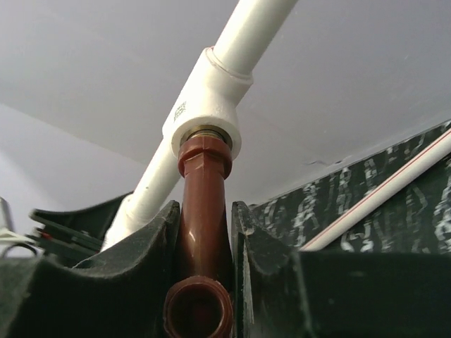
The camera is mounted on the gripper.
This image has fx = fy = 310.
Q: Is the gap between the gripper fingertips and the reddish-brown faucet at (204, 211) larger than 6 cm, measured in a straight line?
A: No
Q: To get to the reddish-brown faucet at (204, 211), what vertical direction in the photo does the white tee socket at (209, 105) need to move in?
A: Down
